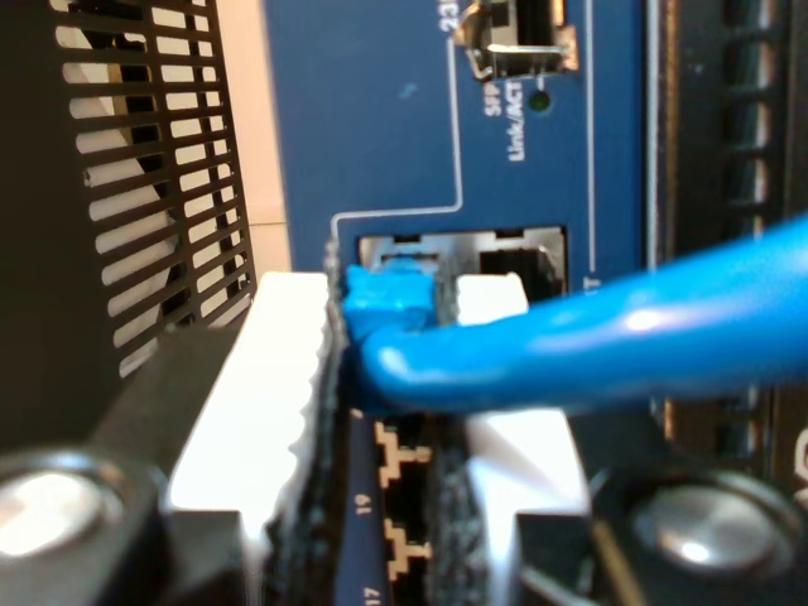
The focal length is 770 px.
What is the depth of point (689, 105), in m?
0.081
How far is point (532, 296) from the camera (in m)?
0.097
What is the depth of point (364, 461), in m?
0.106
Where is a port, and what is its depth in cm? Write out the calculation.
Pixel: (514, 38)
Opposite edges: (459, 43), (573, 30)
Size in pixels = sqrt((573 - 459)^2 + (43 - 30)^2) = 115 px
Actual size: about 1.3 cm
Distance from the camera = focal length * actual size / size in pixels = 770 * 1.3 / 115 = 8.7 cm
